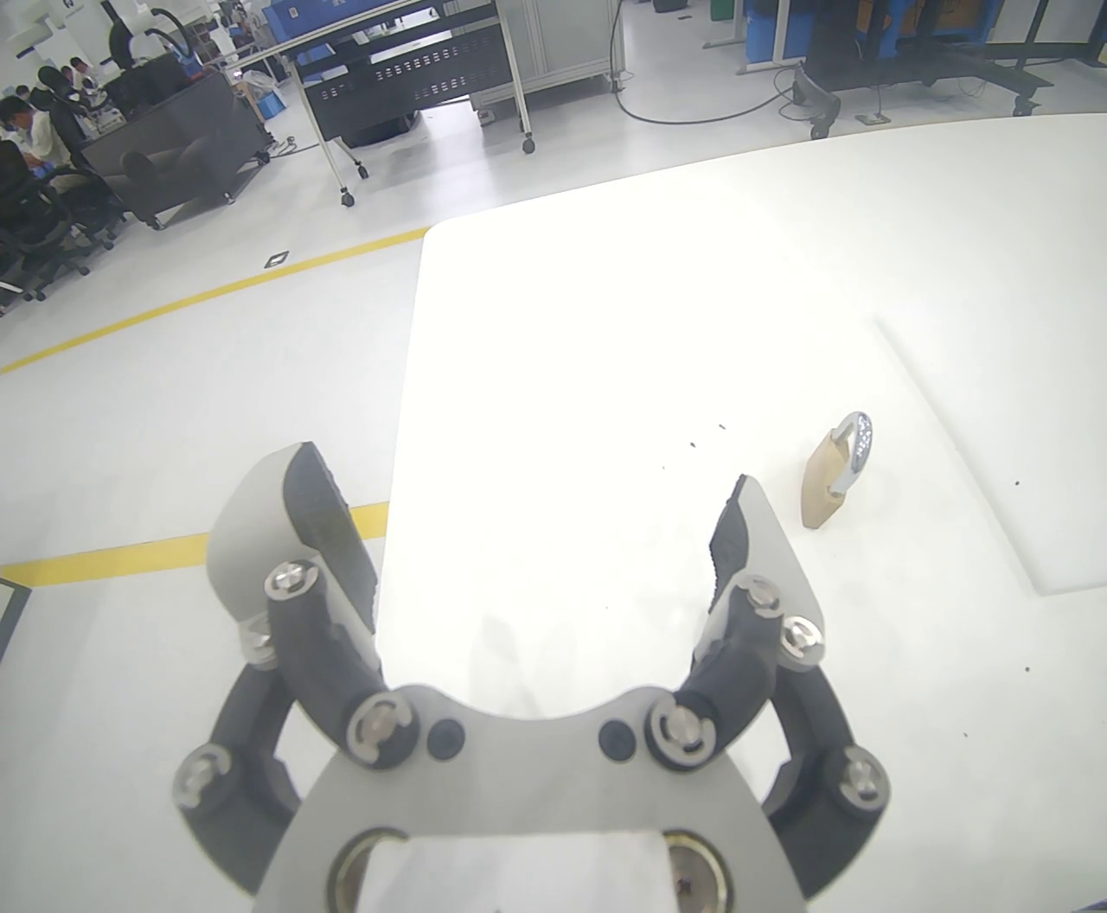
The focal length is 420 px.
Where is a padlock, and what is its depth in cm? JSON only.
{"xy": [831, 480], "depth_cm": 19.8}
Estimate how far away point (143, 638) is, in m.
1.129
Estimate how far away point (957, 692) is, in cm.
17.0
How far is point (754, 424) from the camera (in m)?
0.260
